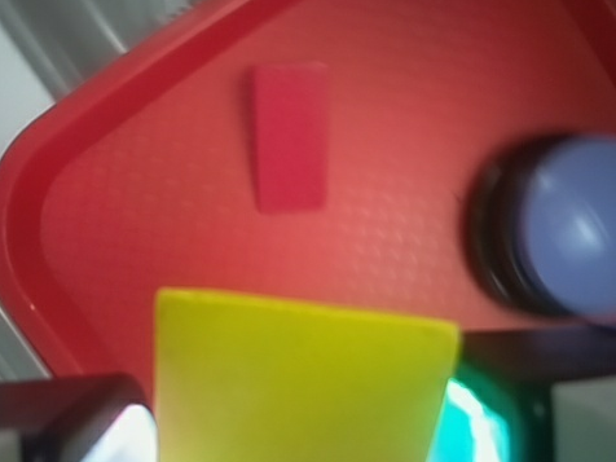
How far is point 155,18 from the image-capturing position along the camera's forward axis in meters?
0.192

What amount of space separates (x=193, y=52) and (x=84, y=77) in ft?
0.165

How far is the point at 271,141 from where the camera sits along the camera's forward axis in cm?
17.9

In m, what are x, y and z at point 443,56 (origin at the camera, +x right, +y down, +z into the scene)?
(0.061, -0.079, 0.196)

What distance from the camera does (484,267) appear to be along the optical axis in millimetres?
191

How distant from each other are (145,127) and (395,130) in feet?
0.357

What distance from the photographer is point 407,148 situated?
193 millimetres

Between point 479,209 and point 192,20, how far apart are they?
145 millimetres

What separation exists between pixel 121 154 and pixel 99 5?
0.240 feet

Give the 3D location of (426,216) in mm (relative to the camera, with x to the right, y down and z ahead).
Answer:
(53, -6, 194)

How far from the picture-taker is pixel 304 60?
0.617 feet

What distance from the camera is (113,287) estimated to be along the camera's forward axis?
0.583 feet

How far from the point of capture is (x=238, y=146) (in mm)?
184

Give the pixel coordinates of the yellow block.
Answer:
[298,419]

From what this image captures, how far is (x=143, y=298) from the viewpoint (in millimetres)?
179
